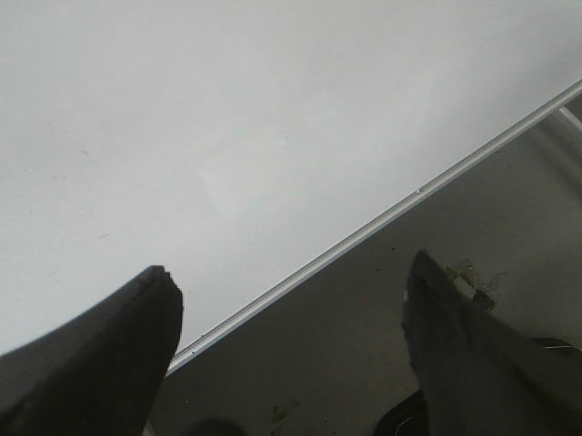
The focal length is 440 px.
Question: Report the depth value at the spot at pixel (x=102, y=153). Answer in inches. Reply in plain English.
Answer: The z-distance from the camera to the spot at pixel (x=102, y=153) is 12.0 inches.

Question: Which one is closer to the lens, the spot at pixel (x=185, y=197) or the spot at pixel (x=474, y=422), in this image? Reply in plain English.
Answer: Of the two, the spot at pixel (x=185, y=197) and the spot at pixel (x=474, y=422), the one nearest the camera is the spot at pixel (x=474, y=422).

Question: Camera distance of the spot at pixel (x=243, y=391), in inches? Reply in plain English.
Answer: The spot at pixel (x=243, y=391) has a depth from the camera of 42.5 inches.

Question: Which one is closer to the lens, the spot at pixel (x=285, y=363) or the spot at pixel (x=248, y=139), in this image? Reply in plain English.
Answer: Of the two, the spot at pixel (x=285, y=363) and the spot at pixel (x=248, y=139), the one nearest the camera is the spot at pixel (x=248, y=139).

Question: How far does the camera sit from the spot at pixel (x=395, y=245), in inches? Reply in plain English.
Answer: The spot at pixel (x=395, y=245) has a depth from the camera of 45.8 inches.

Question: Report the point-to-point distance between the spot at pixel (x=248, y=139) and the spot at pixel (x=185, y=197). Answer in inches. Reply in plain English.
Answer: The real-world distance between the spot at pixel (x=248, y=139) and the spot at pixel (x=185, y=197) is approximately 2.7 inches.

